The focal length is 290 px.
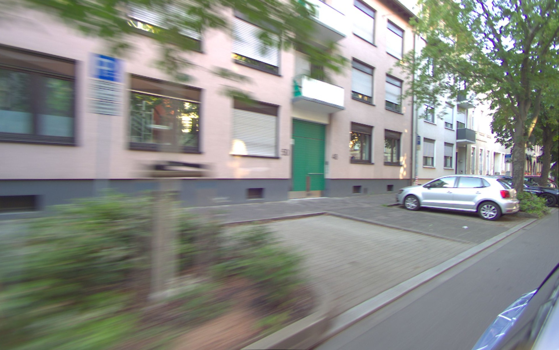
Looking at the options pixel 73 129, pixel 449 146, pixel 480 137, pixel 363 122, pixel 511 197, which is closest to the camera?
pixel 73 129

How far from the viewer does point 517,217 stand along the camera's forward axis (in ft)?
32.3

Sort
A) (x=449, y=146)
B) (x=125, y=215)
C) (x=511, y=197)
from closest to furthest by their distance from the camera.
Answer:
(x=125, y=215), (x=511, y=197), (x=449, y=146)

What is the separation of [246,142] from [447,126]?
716 inches

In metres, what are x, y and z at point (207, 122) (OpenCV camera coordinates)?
(-2.15, -1.46, 9.05)

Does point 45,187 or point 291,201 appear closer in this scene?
point 45,187

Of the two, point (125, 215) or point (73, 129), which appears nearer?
point (125, 215)

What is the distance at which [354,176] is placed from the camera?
46.5 ft

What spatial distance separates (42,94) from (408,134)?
17.4 metres

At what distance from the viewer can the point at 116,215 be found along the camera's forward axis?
384 centimetres

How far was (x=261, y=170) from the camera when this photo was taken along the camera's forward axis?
10465 millimetres

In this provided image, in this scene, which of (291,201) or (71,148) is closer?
(71,148)

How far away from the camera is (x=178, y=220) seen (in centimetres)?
689

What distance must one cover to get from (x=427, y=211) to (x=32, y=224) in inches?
445

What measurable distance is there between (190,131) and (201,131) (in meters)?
0.59

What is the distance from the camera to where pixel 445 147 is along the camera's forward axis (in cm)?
2159

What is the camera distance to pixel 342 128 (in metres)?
13.5

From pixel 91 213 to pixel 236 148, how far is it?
256 inches

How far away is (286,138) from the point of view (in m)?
11.2

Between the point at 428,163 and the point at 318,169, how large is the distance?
36.5 feet

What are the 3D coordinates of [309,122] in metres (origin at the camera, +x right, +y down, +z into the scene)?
(1.48, -2.02, 12.49)

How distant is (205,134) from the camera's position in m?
9.00

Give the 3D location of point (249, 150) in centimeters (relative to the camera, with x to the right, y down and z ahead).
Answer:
(-94, -71, 1031)
